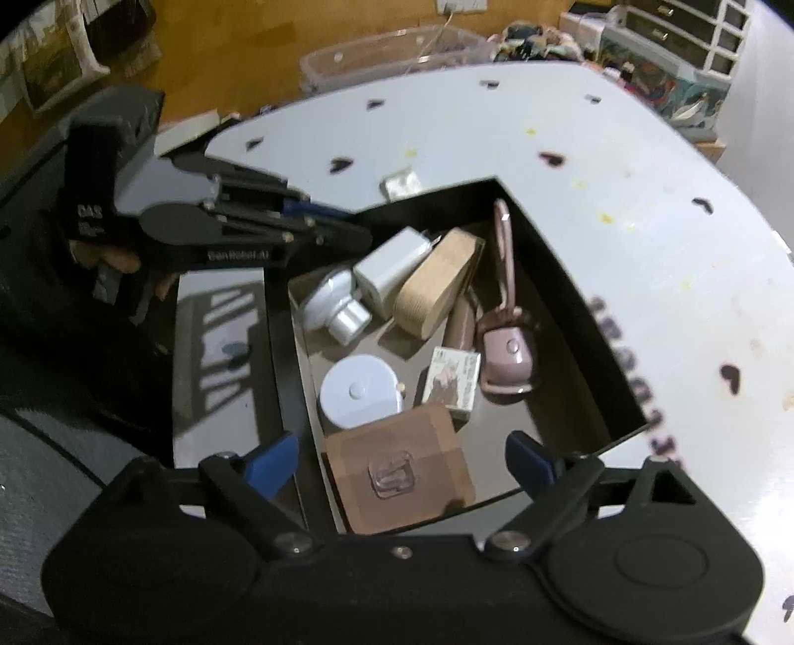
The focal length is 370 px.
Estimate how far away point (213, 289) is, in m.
0.32
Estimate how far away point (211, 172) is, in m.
0.21
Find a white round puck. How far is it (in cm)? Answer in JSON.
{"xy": [359, 392], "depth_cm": 23.4}
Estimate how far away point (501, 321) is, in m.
0.24
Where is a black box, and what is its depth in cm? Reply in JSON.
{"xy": [571, 293], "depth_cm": 20.1}
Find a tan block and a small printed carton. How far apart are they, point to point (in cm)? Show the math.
Tan block: at (437, 286), depth ≈ 24.1 cm
Small printed carton: at (452, 380), depth ≈ 22.9 cm
Difference across the image ≈ 6.1 cm
Depth difference = 24.1 - 22.9 = 1.2 cm
Distance = sqrt(difference across the image^2 + depth difference^2) = sqrt(6.1^2 + 1.2^2) = 6.2 cm
